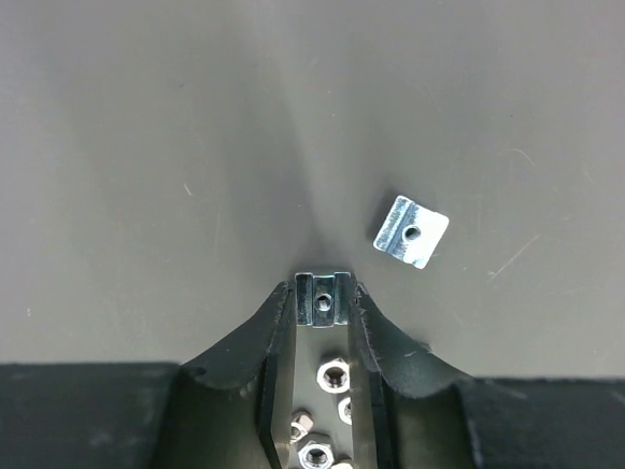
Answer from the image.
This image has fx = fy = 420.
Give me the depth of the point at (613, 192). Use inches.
Approximately 5.5 inches.
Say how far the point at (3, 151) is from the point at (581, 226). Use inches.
Approximately 7.9 inches.
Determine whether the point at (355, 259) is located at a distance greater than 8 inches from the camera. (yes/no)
No.
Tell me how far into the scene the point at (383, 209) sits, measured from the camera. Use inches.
Approximately 5.7 inches.
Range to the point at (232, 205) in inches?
Approximately 5.7 inches.
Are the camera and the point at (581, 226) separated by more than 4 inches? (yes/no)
Yes.
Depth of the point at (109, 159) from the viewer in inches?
Approximately 5.7 inches.
